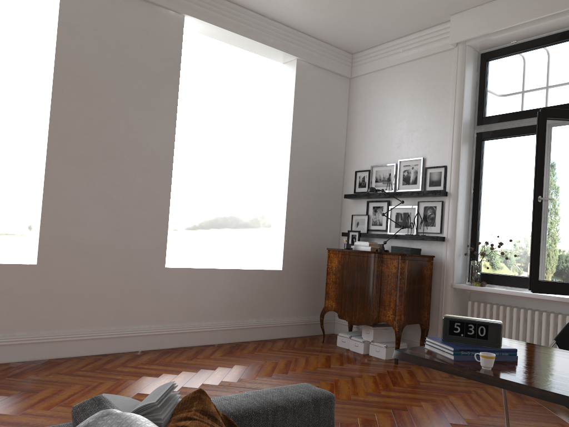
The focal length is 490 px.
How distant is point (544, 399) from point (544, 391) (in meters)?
0.03

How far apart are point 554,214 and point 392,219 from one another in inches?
79.1

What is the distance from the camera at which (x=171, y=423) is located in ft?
4.62

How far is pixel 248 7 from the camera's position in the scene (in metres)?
5.87

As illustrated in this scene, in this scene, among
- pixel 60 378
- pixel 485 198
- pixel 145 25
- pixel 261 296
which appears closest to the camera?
pixel 60 378

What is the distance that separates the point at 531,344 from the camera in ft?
9.28

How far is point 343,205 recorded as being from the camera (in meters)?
7.01

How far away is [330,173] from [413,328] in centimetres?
236

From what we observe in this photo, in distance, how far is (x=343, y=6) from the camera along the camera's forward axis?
5688 mm

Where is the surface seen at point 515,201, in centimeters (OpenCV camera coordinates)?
(253, -25, 539)

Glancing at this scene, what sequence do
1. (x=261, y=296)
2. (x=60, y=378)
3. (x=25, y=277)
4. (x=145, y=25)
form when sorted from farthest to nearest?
(x=261, y=296)
(x=145, y=25)
(x=25, y=277)
(x=60, y=378)

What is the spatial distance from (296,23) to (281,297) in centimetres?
349

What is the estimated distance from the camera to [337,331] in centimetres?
691

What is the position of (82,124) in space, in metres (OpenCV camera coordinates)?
(-1.96, -0.97, 4.77)

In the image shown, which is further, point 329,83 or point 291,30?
point 329,83

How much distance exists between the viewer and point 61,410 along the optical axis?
3.34m

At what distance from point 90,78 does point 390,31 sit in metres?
3.69

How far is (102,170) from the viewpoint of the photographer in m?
4.90

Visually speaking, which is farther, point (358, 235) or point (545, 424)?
point (358, 235)

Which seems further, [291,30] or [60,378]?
[291,30]

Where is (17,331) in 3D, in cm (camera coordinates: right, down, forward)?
(-241, 96, 444)

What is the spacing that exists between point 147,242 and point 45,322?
4.03ft

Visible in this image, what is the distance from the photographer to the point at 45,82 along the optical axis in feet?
15.8
